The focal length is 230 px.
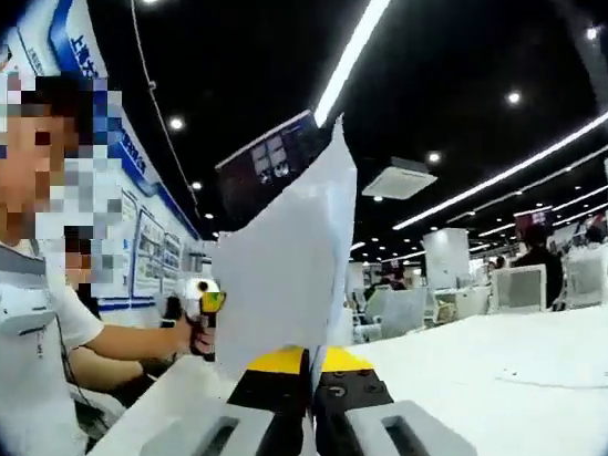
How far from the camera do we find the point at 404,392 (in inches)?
11.26

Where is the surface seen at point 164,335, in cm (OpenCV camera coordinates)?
(-29.3, 21.9, 38.4)

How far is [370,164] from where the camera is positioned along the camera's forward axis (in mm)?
3441

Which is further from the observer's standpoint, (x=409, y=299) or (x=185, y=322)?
(x=409, y=299)

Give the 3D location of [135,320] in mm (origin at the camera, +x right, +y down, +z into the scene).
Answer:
(-1977, 1038, 2037)

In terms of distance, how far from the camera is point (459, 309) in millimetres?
2810

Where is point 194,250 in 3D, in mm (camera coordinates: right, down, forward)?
(-2449, 479, 4789)

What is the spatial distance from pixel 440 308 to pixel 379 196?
2068mm

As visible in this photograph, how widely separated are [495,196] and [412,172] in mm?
3188

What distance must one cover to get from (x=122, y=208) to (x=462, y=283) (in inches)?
211.96

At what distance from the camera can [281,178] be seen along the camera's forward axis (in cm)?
91.1

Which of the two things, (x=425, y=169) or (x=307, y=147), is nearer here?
(x=307, y=147)

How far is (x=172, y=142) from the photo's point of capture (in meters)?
2.787

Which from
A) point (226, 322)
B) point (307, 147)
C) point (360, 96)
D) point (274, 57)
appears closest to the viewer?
point (226, 322)

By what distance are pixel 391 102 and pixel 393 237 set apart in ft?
12.823

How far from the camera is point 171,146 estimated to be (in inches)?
107.49

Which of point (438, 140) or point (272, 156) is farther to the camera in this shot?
point (438, 140)

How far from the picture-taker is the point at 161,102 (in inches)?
81.56

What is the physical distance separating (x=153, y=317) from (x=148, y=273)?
615 millimetres

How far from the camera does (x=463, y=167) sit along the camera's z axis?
3.350m

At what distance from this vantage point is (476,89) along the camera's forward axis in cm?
182.0

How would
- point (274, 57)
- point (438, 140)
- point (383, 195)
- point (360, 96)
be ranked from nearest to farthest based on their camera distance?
point (274, 57) → point (360, 96) → point (438, 140) → point (383, 195)

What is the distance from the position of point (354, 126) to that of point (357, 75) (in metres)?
0.802
